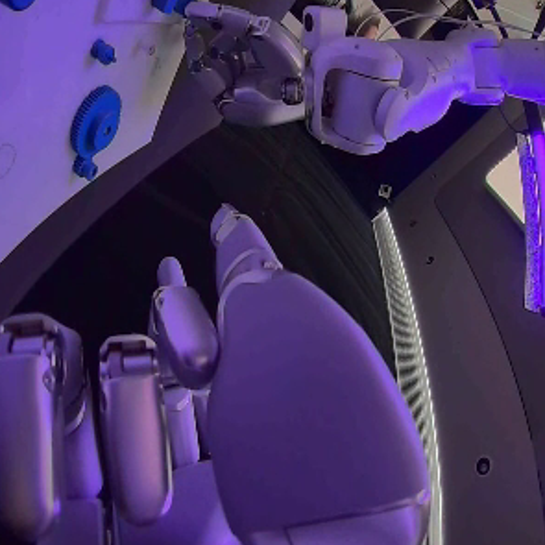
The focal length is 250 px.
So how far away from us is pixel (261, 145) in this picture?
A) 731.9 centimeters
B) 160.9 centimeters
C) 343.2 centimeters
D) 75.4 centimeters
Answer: B
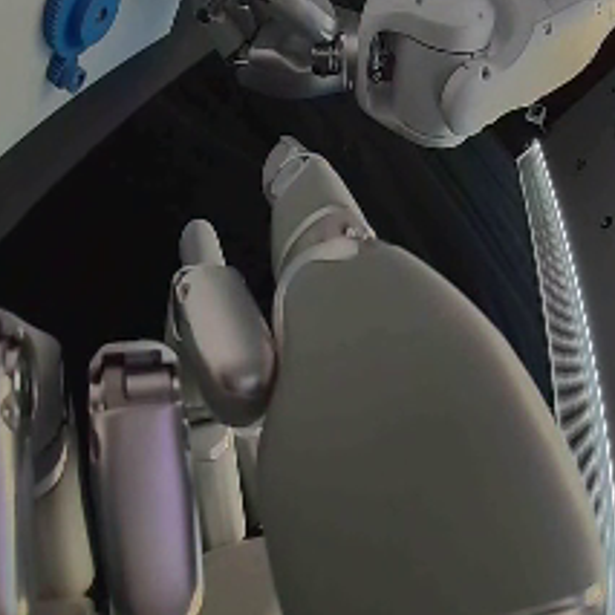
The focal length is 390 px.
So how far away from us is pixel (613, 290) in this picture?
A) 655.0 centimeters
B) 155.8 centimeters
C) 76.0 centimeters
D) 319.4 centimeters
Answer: B
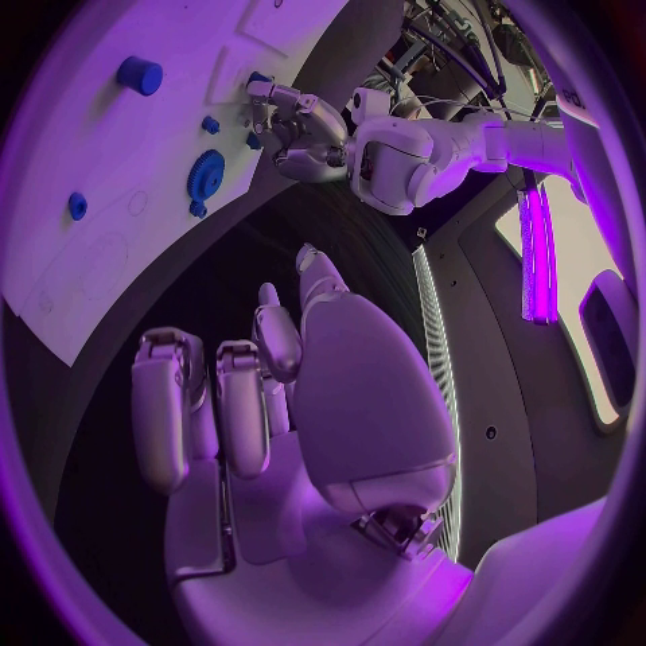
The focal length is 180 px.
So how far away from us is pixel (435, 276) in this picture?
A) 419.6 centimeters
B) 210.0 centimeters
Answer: B
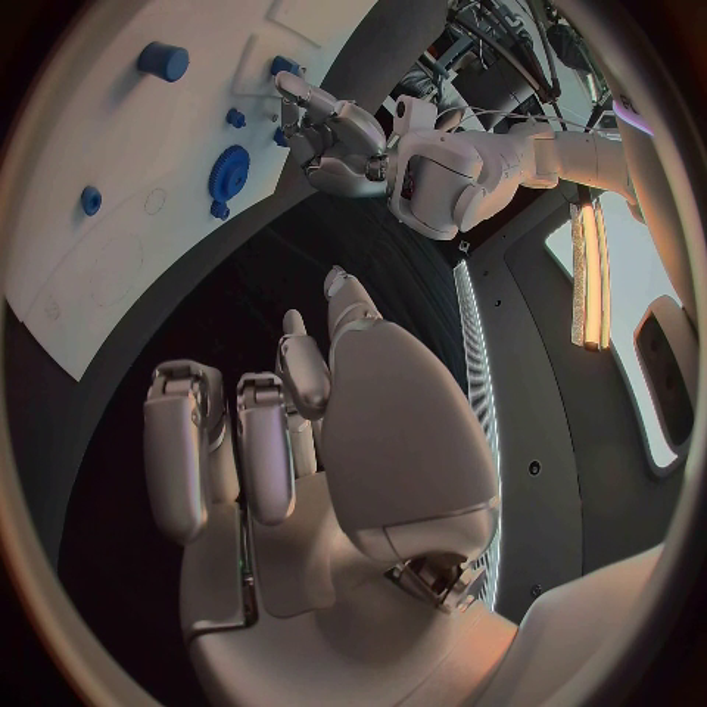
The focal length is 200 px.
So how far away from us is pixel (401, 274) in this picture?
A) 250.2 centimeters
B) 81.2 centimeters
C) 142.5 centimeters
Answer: C
